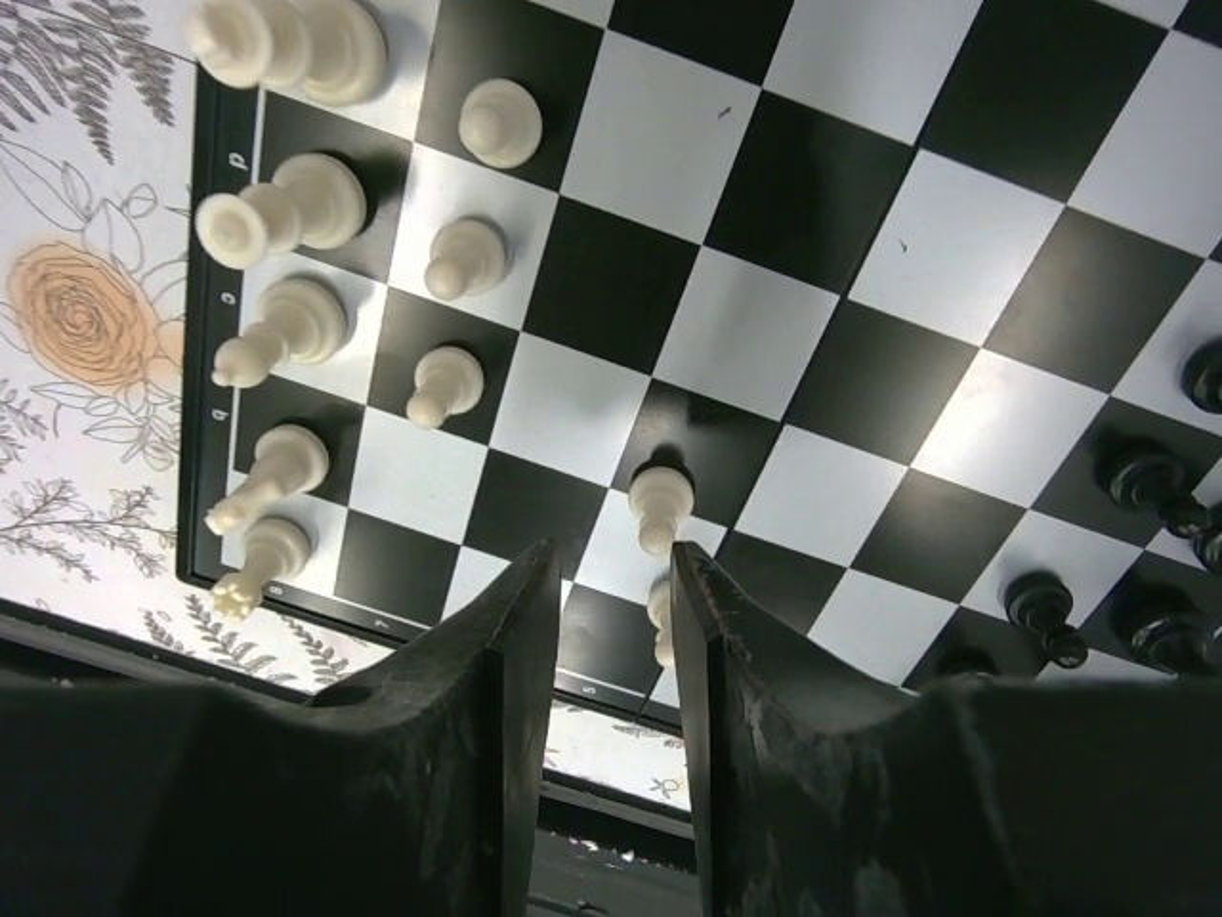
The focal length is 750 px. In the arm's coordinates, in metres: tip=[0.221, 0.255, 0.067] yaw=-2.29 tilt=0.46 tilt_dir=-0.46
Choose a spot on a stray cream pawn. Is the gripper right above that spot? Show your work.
Stray cream pawn: at (661, 503)
Spot straight below the gripper: (629, 485)
Error right in the picture ≈ 0.008 m
Error up in the picture ≈ -0.002 m
Picture right, in the arm's axes = (cos(yaw), sin(yaw)) = (cos(-2.29), sin(-2.29)) = (-0.659, -0.752)
Picture up, in the arm's axes = (-sin(yaw), cos(yaw)) = (0.752, -0.659)
Move = error right * picture right + error up * picture up = 0.008 * (-0.659, -0.752) + (-0.002) * (0.752, -0.659) = (-0.007, -0.005) m
Goal = tip + move = (0.221, 0.255) + (-0.007, -0.005) = (0.214, 0.250) m
Distance to move = sqrt((-0.007)^2 + (-0.005)^2) = 0.009 m
Lined up (within 0.02 m)? 0.009 < 0.02, so yes
